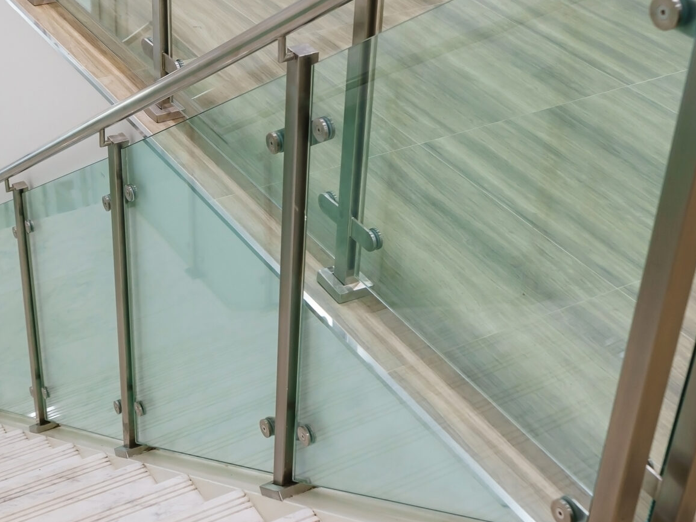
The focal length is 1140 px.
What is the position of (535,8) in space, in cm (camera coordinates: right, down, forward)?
(25, -34, 155)

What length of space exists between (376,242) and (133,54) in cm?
152

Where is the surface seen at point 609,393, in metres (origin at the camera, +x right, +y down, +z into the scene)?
(0.36, 0.18, 1.66)

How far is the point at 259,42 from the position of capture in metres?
1.98

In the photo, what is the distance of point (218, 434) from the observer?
287cm

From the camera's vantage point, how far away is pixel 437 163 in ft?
6.07

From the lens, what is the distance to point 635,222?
60.7 inches

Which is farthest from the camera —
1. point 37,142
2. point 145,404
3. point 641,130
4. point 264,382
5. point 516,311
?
point 37,142

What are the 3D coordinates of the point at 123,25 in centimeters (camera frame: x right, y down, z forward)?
(-68, -72, 340)

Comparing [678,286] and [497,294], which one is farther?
[497,294]

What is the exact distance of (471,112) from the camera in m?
1.72

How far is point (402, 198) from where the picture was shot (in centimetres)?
201

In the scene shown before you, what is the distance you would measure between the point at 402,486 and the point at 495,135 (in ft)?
2.63

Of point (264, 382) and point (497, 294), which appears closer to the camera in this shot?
point (497, 294)

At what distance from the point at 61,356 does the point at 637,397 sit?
2.74 m

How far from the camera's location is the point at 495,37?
1.62 metres

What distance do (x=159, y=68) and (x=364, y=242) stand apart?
128 cm

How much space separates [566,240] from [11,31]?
9.23 ft

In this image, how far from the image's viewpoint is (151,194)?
9.09 ft

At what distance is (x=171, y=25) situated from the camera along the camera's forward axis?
10.3 ft

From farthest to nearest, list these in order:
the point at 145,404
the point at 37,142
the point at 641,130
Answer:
the point at 37,142 > the point at 145,404 > the point at 641,130

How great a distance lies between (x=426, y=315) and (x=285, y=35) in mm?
549

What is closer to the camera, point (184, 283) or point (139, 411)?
point (184, 283)
